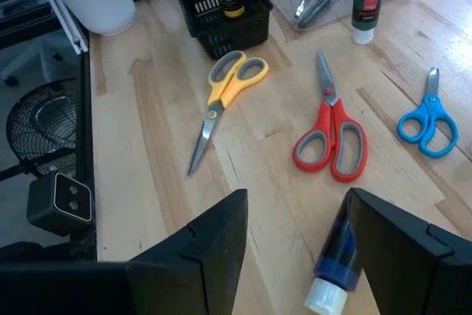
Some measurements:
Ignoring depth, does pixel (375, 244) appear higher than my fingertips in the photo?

No.

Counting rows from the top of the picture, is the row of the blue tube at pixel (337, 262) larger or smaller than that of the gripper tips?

Larger.

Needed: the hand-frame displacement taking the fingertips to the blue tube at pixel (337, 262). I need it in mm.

34 mm right, 91 mm down and 72 mm forward.

